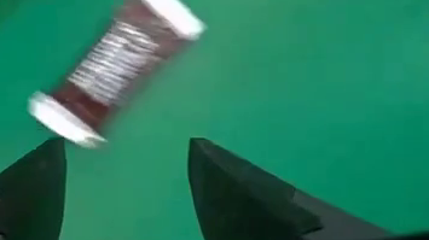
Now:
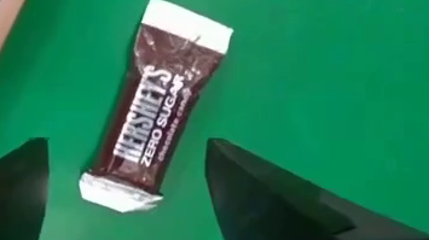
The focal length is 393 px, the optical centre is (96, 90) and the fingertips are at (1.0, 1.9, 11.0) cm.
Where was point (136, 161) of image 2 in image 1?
[95, 98]
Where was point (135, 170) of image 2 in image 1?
[92, 105]
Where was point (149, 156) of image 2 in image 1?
[108, 97]
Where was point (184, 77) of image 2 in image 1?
[157, 45]
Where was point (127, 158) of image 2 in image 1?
[89, 92]
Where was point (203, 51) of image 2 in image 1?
[178, 33]
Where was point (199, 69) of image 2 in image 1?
[172, 44]
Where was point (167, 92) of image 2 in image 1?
[141, 51]
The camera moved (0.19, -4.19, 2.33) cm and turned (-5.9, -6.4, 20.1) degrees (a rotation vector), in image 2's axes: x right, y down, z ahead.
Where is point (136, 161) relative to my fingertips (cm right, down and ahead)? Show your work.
Match in image 1: (95, 98)
Lens distortion: small
Without the rotation = (95, 98) rotated by (5.9, 6.4, -20.1) degrees = (134, 50)
Disparity in y = 50 - 161 = -111 px
Pixels from centre = 50 - 90 = -40 px
Depth = (focal length × move down - pixels from centre × move ahead) / disparity = (393 × (-4.19) - (-40) × 2.33) / (-111) = (-1646.67 - (-93.2)) / (-111) = -1553.47 / (-111) = 14.0 cm
Right of the camera = (x - centre x) × depth / focal length = (136 - 96) × 14.0 / 393 = 1.4 cm
Down from the camera = (y - centre y) × depth / focal length = (161 - 90) × 14.0 / 393 = 2.5 cm
Offset = (right, down, depth) - fingertips = (1.4, 2.5, 14.0) - (1.0, 1.9, 11.0) = (0.4, 0.6, 3.0) cm
Would closing now pinch that exact spot? no
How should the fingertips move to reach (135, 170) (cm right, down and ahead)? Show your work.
Match in image 1: (92, 105)
Lens distortion: small
Without the rotation = (92, 105) rotated by (5.9, 6.4, -20.1) degrees = (134, 58)
Disparity in y = 58 - 170 = -112 px
Pixels from centre = 58 - 90 = -32 px
Depth = (focal length × move down - pixels from centre × move ahead) / disparity = (393 × (-4.19) - (-32) × 2.33) / (-112) = (-1646.67 - (-74.56)) / (-112) = -1572.11 / (-112) = 14.0 cm
Right of the camera = (x - centre x) × depth / focal length = (135 - 96) × 14.0 / 393 = 1.4 cm
Down from the camera = (y - centre y) × depth / focal length = (170 - 90) × 14.0 / 393 = 2.8 cm
Offset = (right, down, depth) - fingertips = (1.4, 2.8, 14.0) - (1.0, 1.9, 11.0) = (0.4, 0.9, 3.0) cm
Would closing now pinch that exact spot? no
